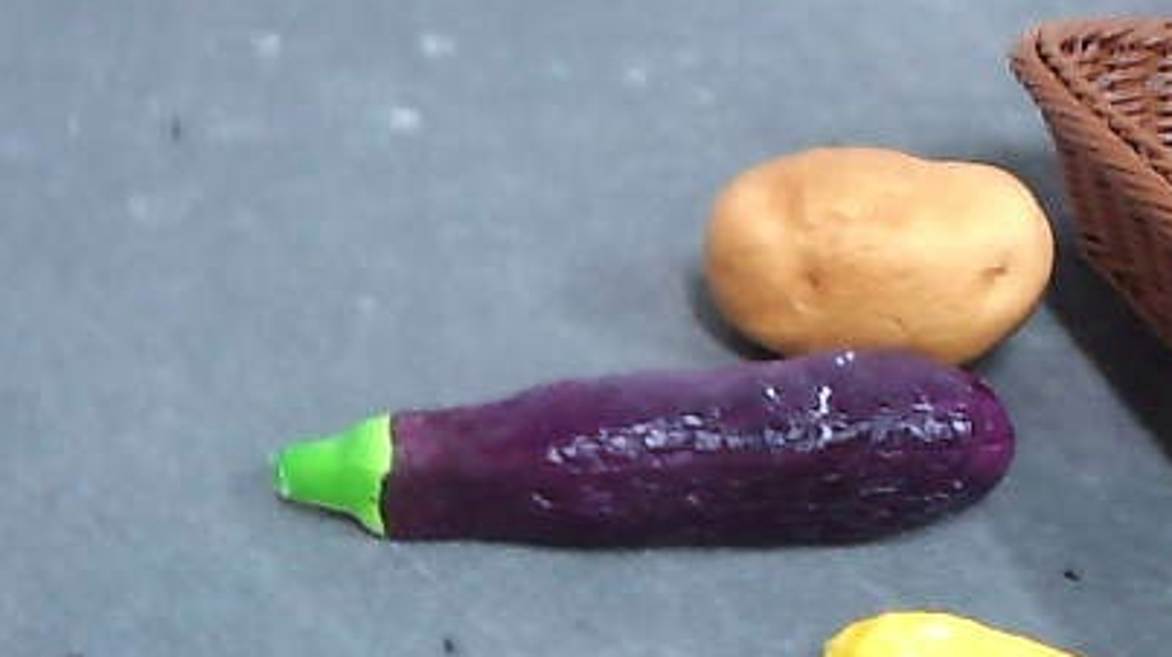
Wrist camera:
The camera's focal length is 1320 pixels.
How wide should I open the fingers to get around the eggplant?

About 3.8 centimetres

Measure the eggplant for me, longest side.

About 16.4 centimetres

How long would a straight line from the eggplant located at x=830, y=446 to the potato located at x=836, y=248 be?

About 7.1 centimetres

